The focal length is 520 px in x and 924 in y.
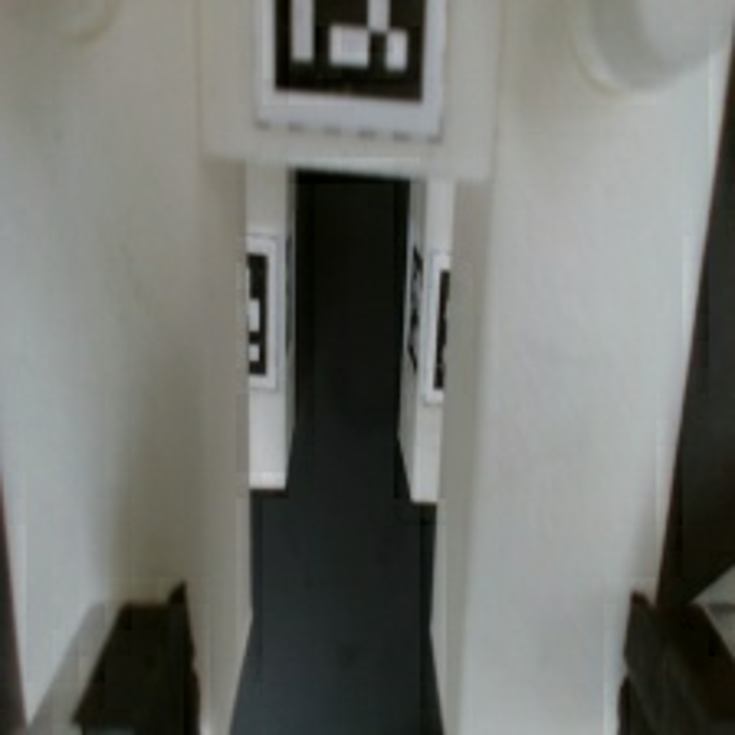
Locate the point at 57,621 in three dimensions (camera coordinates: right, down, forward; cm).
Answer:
(-4.5, 2.1, 7.4)

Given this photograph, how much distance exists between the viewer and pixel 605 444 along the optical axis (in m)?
0.08

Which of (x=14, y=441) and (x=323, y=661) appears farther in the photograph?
(x=323, y=661)

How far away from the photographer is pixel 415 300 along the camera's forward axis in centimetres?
15.1

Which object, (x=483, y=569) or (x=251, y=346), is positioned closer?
(x=483, y=569)

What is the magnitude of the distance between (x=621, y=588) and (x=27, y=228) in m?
0.09

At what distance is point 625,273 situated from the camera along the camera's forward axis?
75mm

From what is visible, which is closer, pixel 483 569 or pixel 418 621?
pixel 483 569

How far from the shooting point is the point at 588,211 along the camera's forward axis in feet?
0.24

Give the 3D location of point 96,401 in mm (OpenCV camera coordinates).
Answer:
(-37, 3, 70)

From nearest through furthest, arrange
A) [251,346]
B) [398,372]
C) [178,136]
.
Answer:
[178,136] < [251,346] < [398,372]

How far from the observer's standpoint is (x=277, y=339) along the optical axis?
14.5 cm

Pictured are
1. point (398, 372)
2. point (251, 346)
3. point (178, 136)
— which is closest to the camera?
point (178, 136)

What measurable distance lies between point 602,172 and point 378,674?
0.509 ft

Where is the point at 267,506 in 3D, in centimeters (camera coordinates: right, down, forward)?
(-3.8, 2.9, 18.6)

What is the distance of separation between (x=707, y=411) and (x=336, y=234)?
5.39 inches

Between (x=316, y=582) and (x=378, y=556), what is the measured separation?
2.4cm

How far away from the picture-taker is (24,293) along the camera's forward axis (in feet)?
0.22

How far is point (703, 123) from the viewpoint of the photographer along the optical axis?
0.07 metres

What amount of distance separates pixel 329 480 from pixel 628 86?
5.30 inches

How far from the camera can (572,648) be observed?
0.279ft

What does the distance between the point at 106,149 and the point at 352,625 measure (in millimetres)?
152

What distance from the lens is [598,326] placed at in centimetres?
7.5
